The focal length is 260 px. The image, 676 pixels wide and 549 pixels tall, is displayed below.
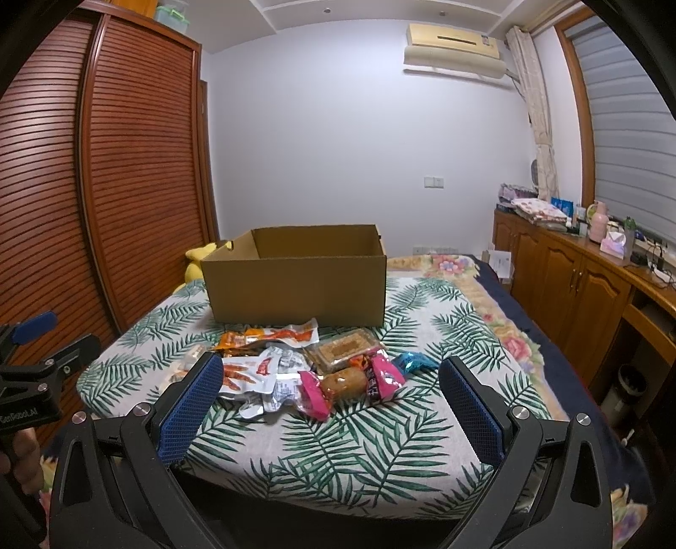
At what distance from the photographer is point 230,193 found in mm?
2183

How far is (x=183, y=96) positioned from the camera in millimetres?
912

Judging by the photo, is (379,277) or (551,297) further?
(551,297)

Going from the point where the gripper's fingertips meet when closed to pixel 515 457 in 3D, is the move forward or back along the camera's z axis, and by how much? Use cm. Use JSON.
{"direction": "back", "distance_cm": 8.6}

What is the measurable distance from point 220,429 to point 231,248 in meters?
0.374

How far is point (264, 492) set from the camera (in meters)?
0.174

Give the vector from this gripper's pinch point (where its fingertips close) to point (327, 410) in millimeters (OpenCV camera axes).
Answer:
(-5, 102, 123)

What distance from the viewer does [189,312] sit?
0.490 metres

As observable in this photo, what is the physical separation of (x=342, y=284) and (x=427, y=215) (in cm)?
194.6

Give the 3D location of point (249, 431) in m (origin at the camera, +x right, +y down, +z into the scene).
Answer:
(-0.088, 0.163, 0.237)

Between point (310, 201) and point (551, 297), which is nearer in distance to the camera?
point (551, 297)

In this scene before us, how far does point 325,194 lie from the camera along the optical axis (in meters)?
2.106

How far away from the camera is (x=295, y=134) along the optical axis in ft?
6.299

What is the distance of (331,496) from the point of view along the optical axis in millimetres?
172

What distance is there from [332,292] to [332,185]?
73.07 inches

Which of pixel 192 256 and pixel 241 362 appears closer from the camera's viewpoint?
pixel 241 362

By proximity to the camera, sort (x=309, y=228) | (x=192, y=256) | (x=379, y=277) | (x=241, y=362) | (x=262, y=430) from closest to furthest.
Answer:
(x=262, y=430) < (x=241, y=362) < (x=379, y=277) < (x=309, y=228) < (x=192, y=256)

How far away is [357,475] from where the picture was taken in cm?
18.7

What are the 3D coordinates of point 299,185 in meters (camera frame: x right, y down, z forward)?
(-0.264, -0.805, 2.095)

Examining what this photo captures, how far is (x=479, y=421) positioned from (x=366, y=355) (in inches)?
9.74

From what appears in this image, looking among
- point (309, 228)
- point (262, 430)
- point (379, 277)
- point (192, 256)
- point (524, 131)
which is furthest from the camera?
point (524, 131)

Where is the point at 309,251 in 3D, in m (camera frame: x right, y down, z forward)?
(-0.050, -0.068, 0.618)

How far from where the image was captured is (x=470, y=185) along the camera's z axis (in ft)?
6.240

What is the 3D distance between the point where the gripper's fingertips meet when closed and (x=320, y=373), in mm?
197

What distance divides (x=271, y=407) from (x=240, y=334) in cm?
18.9

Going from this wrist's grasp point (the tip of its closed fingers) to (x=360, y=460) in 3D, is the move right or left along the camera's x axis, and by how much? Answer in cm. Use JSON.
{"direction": "right", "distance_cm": 2.7}

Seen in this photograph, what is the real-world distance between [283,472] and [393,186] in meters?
2.133
